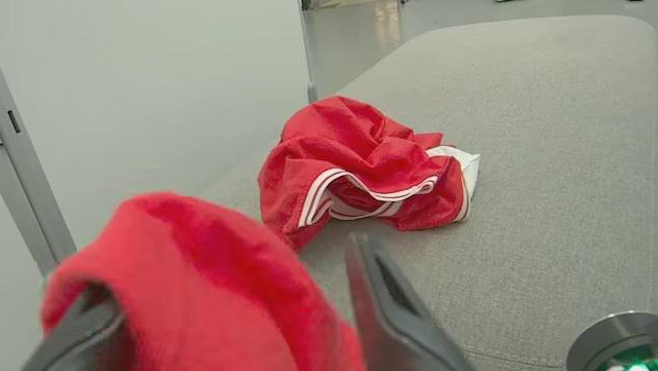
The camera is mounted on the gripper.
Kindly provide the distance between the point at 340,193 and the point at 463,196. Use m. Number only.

0.11

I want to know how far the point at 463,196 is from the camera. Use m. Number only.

0.49

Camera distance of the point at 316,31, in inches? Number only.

135

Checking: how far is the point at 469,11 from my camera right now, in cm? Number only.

315

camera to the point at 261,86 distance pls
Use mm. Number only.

1304

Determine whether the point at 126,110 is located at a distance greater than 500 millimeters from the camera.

Yep

